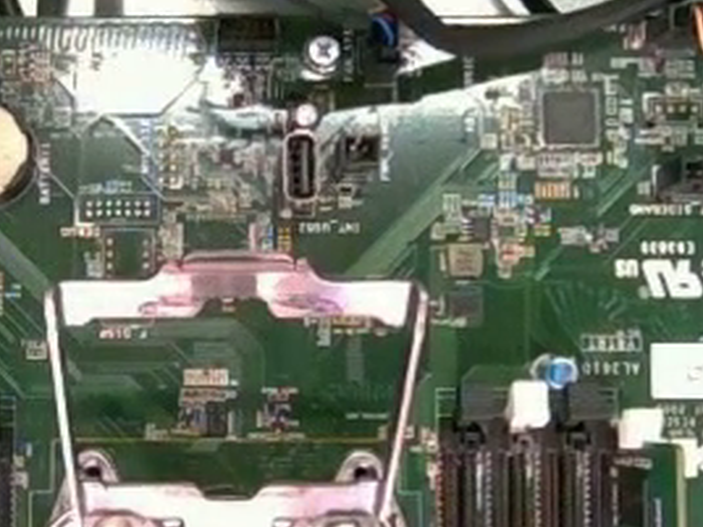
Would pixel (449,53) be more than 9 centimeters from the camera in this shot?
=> Yes
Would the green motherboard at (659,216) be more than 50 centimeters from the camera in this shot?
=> No
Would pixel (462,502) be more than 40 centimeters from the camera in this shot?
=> No
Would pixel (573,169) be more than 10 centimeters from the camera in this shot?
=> Yes
